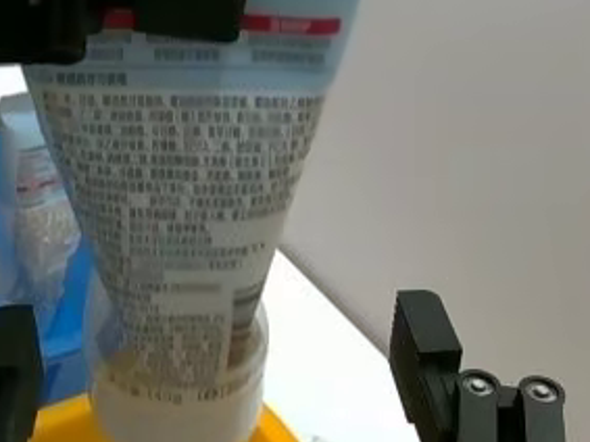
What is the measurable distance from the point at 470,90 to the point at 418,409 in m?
0.409

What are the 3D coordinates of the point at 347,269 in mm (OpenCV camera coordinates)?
(39, 39, 653)

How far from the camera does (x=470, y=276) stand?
577 mm

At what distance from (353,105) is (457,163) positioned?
9.6 centimetres

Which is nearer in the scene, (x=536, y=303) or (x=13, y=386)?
(x=13, y=386)

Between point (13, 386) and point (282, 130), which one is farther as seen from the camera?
point (13, 386)

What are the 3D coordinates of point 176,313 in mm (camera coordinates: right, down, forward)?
(-23, 18, 156)

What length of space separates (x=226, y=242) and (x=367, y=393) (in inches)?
17.35

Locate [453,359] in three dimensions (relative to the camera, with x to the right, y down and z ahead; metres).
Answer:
(0.031, 0.028, 0.169)

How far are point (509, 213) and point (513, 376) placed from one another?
111mm

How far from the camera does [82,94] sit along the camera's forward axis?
123 mm

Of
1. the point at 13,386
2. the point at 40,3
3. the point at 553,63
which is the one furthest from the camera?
the point at 553,63

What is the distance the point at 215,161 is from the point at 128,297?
0.120 feet

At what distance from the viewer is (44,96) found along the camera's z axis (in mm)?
125

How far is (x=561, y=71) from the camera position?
0.505 m

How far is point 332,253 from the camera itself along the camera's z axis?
0.660 metres

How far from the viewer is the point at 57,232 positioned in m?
0.406

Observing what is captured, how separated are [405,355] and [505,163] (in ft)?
1.268

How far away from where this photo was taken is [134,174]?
0.133 metres

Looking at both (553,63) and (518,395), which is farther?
(553,63)

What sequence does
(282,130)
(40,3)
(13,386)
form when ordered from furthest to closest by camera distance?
(13,386) → (282,130) → (40,3)

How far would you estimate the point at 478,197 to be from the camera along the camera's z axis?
56.1 cm

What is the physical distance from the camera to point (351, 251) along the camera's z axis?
0.648 metres
